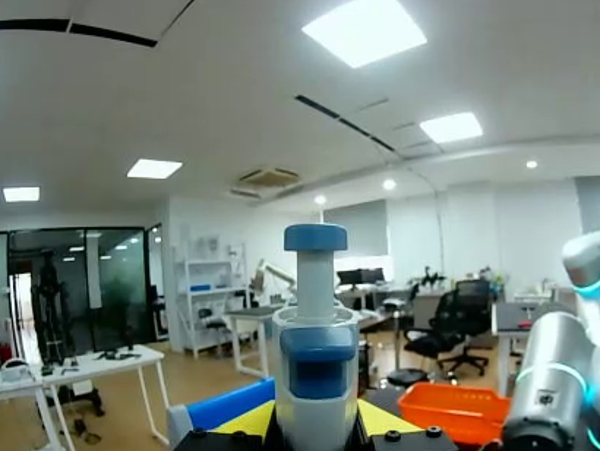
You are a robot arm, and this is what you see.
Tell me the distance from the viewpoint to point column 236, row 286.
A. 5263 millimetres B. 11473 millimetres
A
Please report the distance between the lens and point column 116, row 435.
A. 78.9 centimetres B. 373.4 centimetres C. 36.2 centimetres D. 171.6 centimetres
D
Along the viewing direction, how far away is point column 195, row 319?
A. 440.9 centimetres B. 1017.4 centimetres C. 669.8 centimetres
A
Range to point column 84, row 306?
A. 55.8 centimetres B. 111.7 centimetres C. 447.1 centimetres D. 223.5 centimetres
C
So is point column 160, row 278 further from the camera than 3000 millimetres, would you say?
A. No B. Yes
B
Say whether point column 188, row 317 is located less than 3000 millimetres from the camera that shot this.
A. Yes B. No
B
